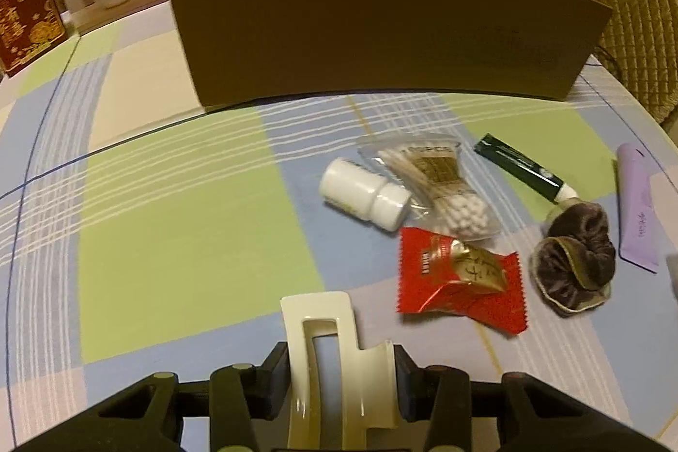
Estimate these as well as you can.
> From the camera's perspective, is 'to the left of the white bottle at (361,193)' a wrong description of where the dark scrunchie at (581,227) is?
[A] no [B] yes
[B] yes
> To tow the dark scrunchie at (581,227) toward the nearer side edge of the picture, do you pull it right?
[A] no [B] yes
[B] yes
